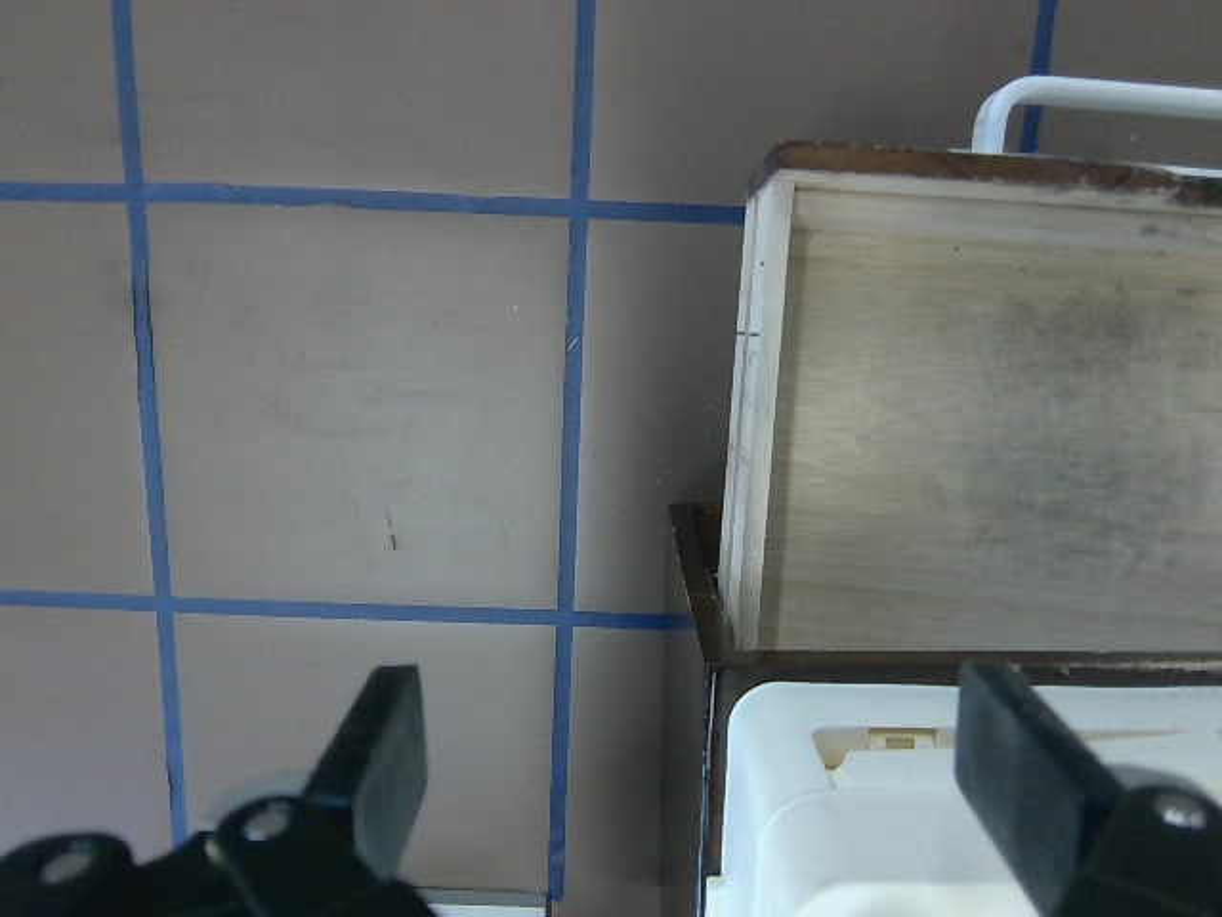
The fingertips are 14 in off the tabletop.
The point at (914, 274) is 5 in above the tabletop.
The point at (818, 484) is 5 in above the tabletop.
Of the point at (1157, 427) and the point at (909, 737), the point at (909, 737) is higher.
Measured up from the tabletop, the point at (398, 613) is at 0 in.
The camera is 20 in above the tabletop.
